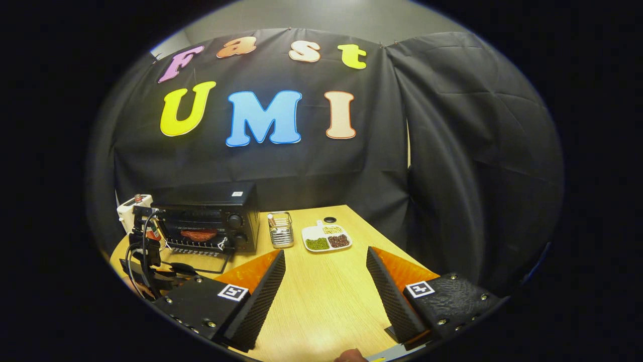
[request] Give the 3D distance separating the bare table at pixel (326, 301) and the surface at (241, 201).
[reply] Around 35.0 cm, point to point.
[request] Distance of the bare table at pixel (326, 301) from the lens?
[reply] Roughly 25.4 cm from the viewpoint.
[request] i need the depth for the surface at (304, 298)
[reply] It's roughly 26.4 cm from the lens.
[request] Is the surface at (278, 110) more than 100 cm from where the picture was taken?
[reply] nope
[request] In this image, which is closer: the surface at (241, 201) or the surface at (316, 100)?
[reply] Closer: the surface at (241, 201)
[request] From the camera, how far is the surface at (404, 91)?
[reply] 73.4 cm or so.
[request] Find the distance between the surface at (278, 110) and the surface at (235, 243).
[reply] My estimate is 63.8 cm.
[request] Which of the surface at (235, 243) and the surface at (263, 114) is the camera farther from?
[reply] It would be the surface at (263, 114).
